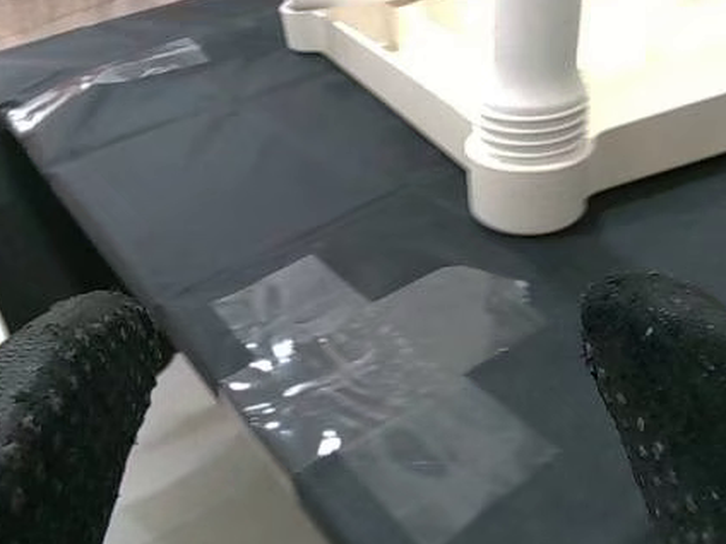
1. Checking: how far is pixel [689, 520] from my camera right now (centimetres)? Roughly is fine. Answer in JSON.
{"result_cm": 8}
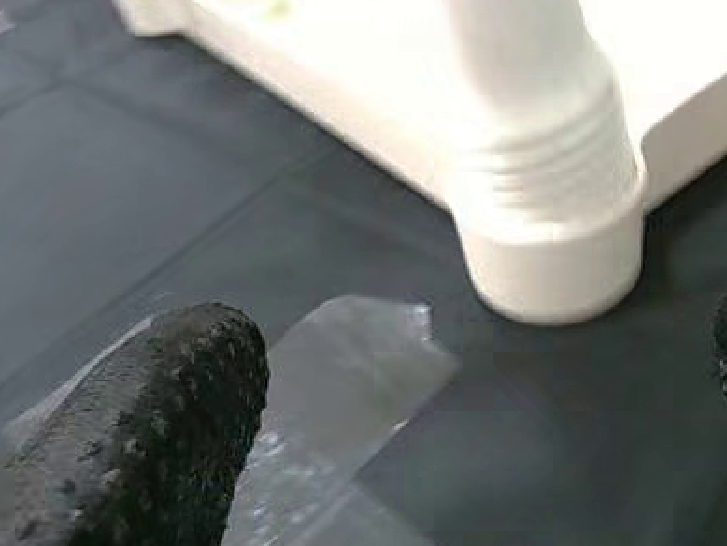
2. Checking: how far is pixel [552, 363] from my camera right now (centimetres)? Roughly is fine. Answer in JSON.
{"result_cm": 18}
